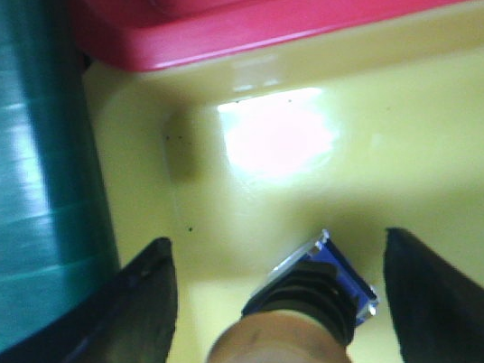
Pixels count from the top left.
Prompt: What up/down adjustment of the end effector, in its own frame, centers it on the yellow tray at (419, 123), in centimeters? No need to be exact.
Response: The gripper should go 2 cm up.

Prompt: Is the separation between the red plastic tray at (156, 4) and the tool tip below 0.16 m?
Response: Yes

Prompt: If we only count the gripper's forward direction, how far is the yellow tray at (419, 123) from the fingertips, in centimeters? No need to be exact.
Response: 6 cm ahead.

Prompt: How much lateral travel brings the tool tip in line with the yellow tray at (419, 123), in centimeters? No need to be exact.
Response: Just about 5 cm to the right.

